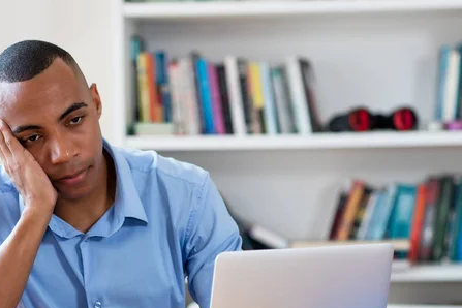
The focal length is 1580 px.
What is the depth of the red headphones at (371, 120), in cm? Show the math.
Opposite edges: (327, 122), (417, 122)
Real span ≈ 25.1 cm
Span in the image = 417 − 327 = 90 px
Depth = focal length × real span / span in the image = 1580 × 25.1 / 90 = 440.6 cm
